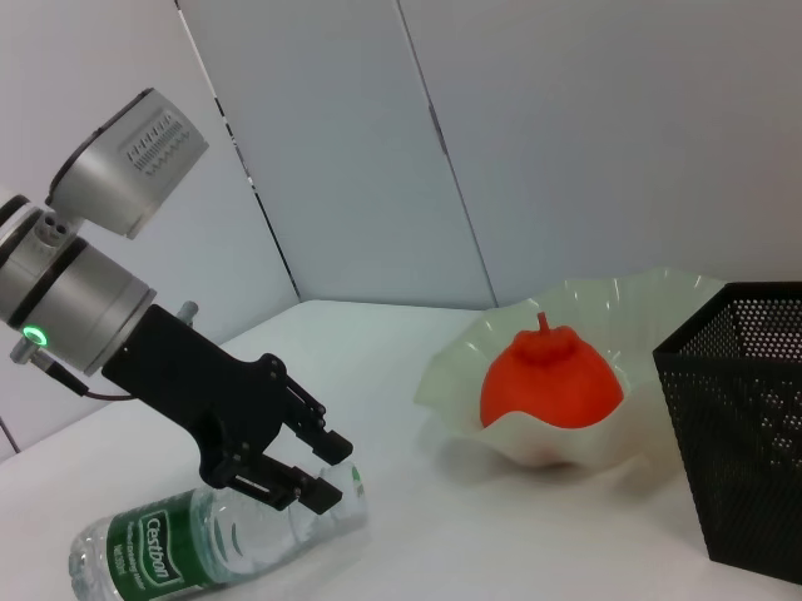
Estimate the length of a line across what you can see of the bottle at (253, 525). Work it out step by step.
True size ≈ 17.9 cm
Opposite edges: (68, 571), (363, 499)
Apparent size = √((363 − 68)² + (571 − 499)²) = 304 px
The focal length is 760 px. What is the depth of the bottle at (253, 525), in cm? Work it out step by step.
Distance from the camera = focal length × true size / apparent size = 760 × 17.9 / 304 = 44.7 cm
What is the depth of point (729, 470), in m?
0.322
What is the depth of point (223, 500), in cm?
45.4
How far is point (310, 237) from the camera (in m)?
0.996
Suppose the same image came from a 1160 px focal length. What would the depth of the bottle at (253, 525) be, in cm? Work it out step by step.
Distance from the camera = focal length × true size / apparent size = 1160 × 17.9 / 304 = 68.3 cm
